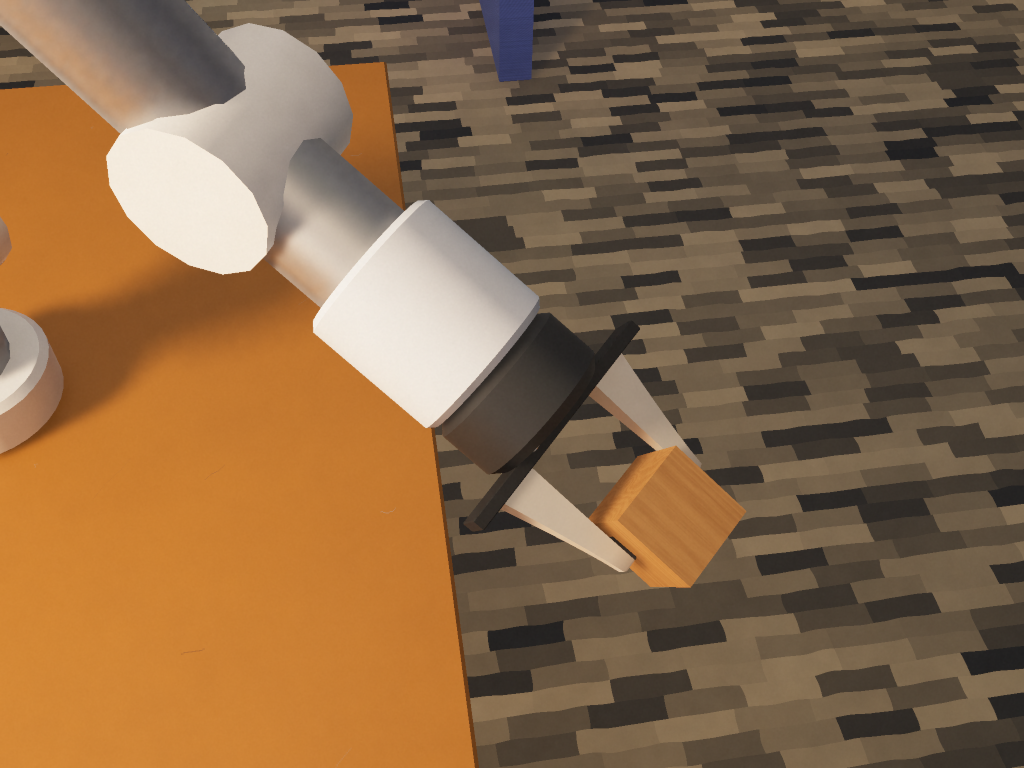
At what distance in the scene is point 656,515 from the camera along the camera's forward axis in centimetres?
43.8

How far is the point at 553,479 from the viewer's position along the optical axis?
1522 millimetres

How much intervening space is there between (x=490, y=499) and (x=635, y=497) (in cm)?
6.0

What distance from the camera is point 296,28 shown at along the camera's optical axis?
7.420ft

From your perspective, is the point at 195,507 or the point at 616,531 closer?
the point at 616,531

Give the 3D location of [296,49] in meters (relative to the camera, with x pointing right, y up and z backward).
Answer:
(-0.087, 0.135, -0.430)

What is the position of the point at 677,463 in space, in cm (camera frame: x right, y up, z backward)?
(6.9, -3.3, -44.4)

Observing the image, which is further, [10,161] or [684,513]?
[10,161]

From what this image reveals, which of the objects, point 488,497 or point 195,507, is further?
point 195,507

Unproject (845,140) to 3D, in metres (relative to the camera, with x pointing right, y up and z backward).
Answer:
(0.640, 0.468, -2.041)

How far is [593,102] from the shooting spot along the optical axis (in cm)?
210.8

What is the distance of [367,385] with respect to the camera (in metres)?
0.62

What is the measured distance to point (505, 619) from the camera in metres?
1.38

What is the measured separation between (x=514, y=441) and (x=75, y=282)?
1.263 ft

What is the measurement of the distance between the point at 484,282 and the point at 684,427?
120.0 cm

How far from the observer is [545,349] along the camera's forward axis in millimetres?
424

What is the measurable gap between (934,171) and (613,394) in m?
1.75

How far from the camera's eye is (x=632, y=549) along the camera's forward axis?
0.45 metres

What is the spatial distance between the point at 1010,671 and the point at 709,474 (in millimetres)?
457

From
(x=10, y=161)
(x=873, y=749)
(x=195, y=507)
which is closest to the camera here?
(x=195, y=507)

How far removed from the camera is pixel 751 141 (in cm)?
203.4

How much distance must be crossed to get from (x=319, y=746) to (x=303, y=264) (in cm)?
22.2

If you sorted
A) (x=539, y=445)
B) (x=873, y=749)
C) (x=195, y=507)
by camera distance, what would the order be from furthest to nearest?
(x=873, y=749)
(x=195, y=507)
(x=539, y=445)
